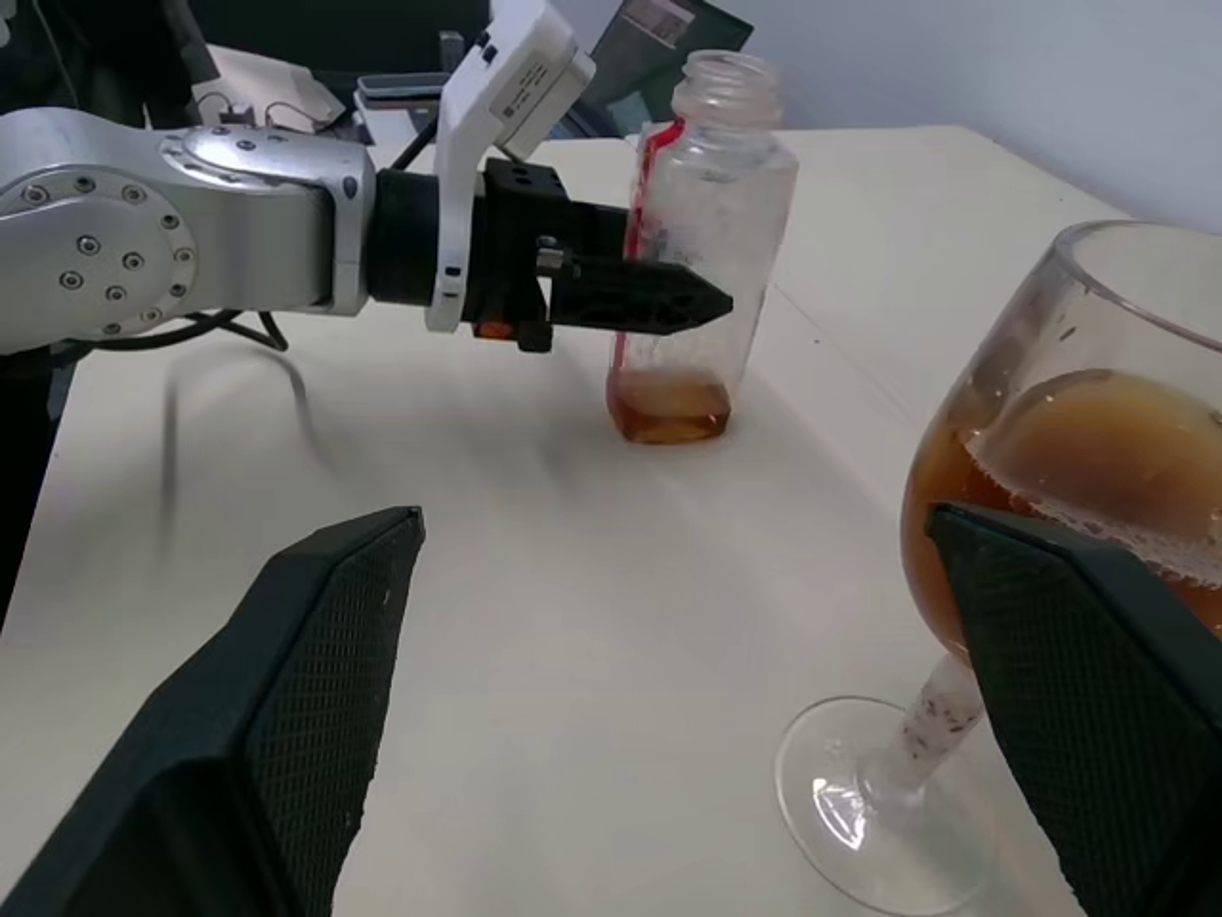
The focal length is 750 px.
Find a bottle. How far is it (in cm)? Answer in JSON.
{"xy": [715, 172], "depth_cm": 29.3}
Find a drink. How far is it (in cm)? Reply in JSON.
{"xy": [659, 405], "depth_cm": 35.7}
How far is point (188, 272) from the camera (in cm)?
25.3
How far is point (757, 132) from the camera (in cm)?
29.4
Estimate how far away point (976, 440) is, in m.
0.150
